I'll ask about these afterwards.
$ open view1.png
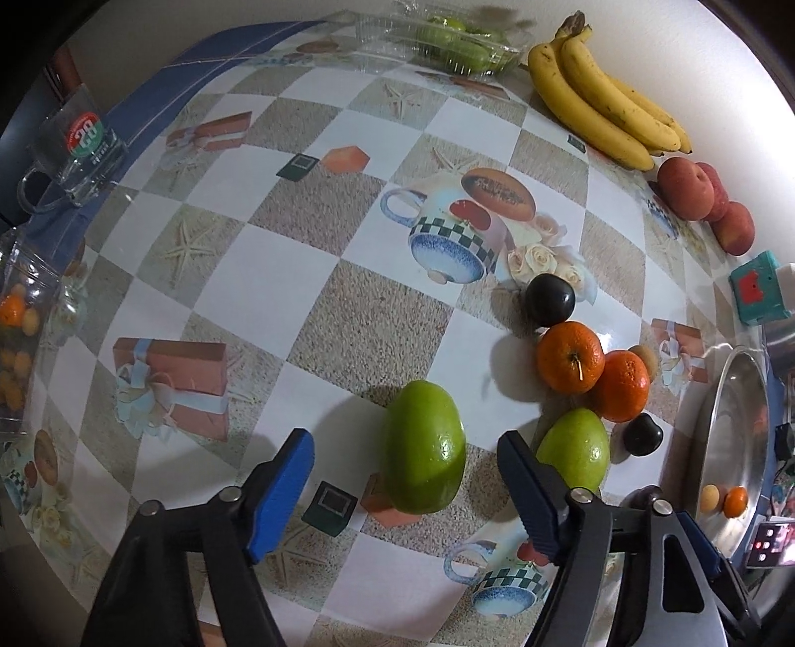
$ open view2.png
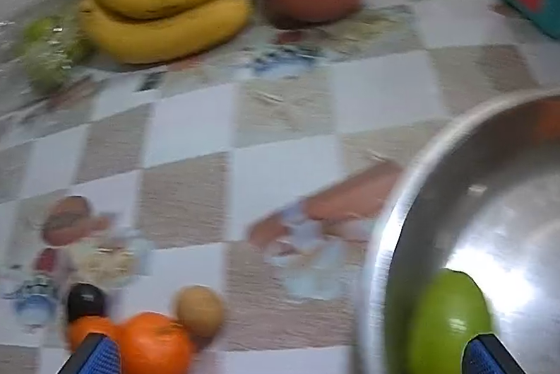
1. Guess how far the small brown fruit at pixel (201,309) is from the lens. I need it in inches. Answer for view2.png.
roughly 7.9 inches
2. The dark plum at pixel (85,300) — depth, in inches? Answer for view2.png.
roughly 8.8 inches
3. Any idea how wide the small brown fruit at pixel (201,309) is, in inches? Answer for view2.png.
roughly 1.1 inches
